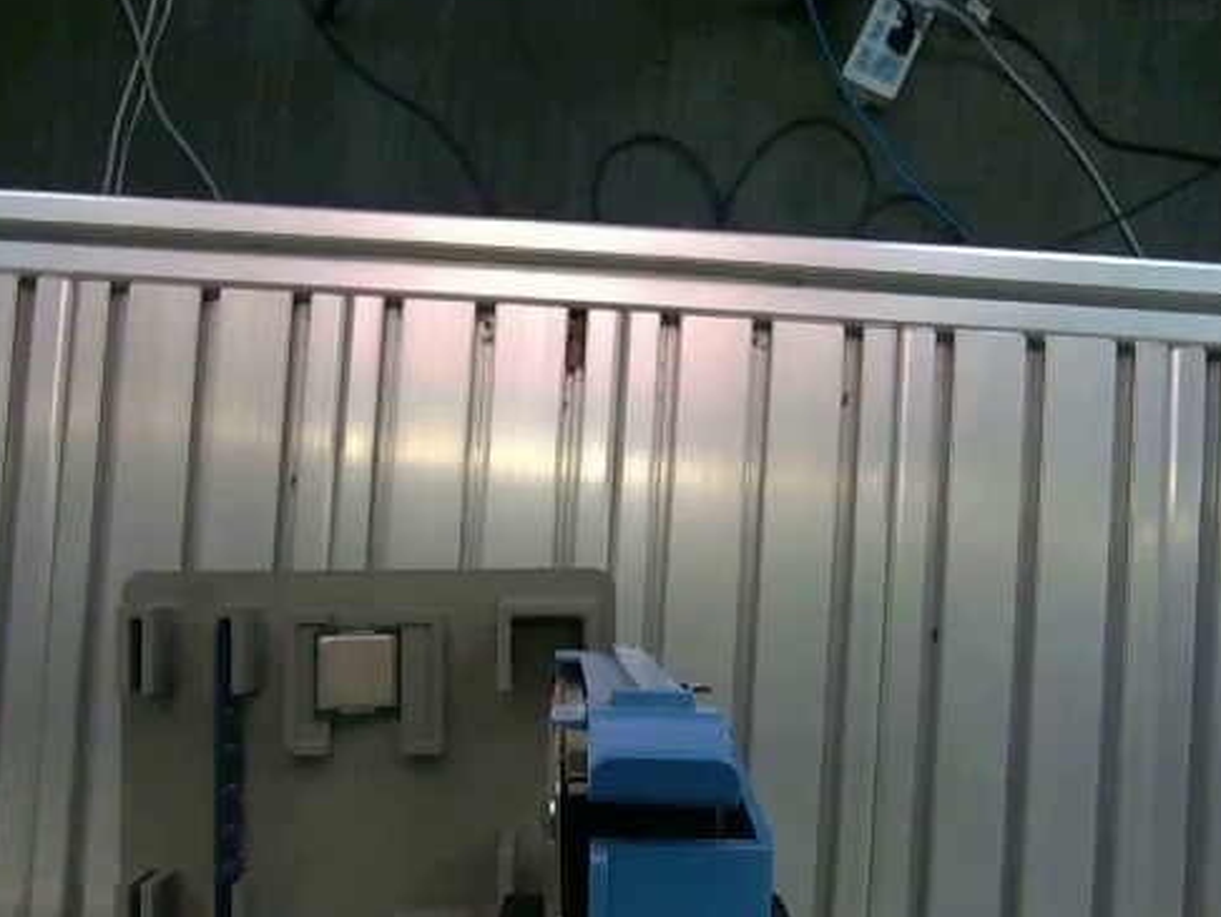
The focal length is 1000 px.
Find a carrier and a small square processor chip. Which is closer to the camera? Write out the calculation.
Carrier: at (662, 895), depth ≈ 11.5 cm
Small square processor chip: at (358, 672), depth ≈ 40.8 cm
Compare the depths: 11.5 < 40.8
Closer to the camera: carrier
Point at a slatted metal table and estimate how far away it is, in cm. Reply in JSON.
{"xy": [1031, 569], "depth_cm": 43.3}
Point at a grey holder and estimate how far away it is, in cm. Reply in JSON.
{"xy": [373, 795], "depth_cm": 41.5}
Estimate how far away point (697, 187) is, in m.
1.29
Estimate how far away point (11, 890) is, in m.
0.42
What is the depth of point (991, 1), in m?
1.30
